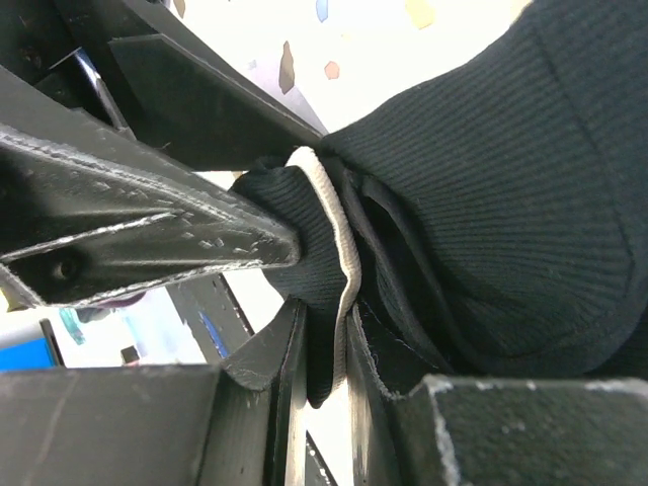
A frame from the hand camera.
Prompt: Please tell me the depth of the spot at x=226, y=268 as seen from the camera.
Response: 123 mm

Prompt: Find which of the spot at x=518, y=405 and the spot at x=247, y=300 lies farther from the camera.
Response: The spot at x=247, y=300

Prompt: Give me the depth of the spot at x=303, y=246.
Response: 120 mm

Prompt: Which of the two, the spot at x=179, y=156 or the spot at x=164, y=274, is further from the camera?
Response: The spot at x=179, y=156

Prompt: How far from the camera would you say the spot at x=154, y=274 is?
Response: 122 mm

